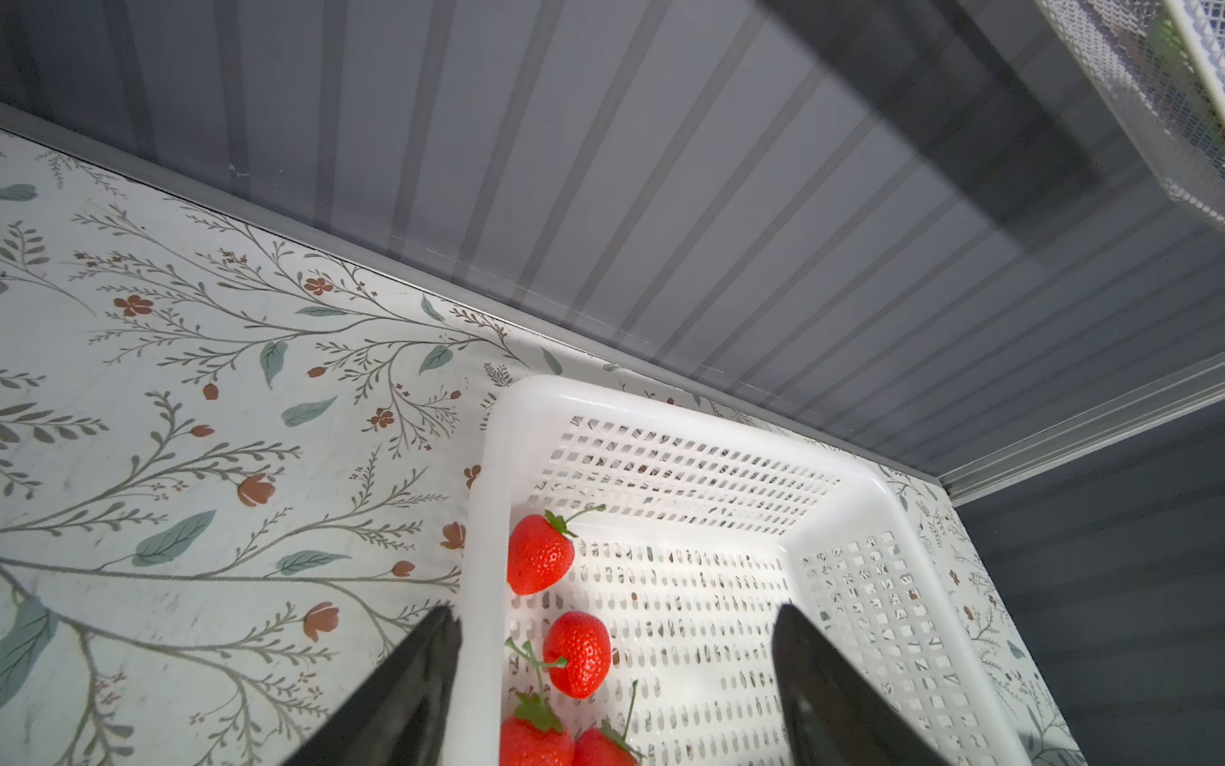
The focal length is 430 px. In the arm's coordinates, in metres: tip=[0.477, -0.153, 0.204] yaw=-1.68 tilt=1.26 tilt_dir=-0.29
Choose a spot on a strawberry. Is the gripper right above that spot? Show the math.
Strawberry: pixel (576, 642)
Going straight down, the gripper lands at: (495, 691)
Error right in the picture ~ 0.060 m
Error up in the picture ~ 0.034 m
Picture right, in the arm's axes = (cos(yaw), sin(yaw)) = (cos(-1.68), sin(-1.68)) = (-0.109, -0.994)
Picture up, in the arm's axes = (-sin(yaw), cos(yaw)) = (0.994, -0.109)
Move = error right * picture right + error up * picture up = 0.060 * (-0.109, -0.994) + 0.034 * (0.994, -0.109) = (0.027, -0.063) m
New position = tip + move = (0.477, -0.153) + (0.027, -0.063) = (0.504, -0.216) m
Length of the move = sqrt(0.027**2 + (-0.063)**2) = 0.069 m
Lined up (within 0.02 m)? 0.069 >= 0.02, so no
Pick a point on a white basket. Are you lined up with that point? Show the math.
White basket: pixel (746, 519)
Going straight down, the gripper lands at: (495, 691)
Error right in the picture ~ 0.208 m
Error up in the picture ~ 0.136 m
Picture right, in the arm's axes = (cos(yaw), sin(yaw)) = (cos(-1.68), sin(-1.68)) = (-0.109, -0.994)
Picture up, in the arm's axes = (-sin(yaw), cos(yaw)) = (0.994, -0.109)
Move = error right * picture right + error up * picture up = 0.208 * (-0.109, -0.994) + 0.136 * (0.994, -0.109) = (0.113, -0.222) m
New position = tip + move = (0.477, -0.153) + (0.113, -0.222) = (0.590, -0.375) m
Length of the move = sqrt(0.113**2 + (-0.222)**2) = 0.249 m
Lined up (within 0.02 m)? 0.249 >= 0.02, so no
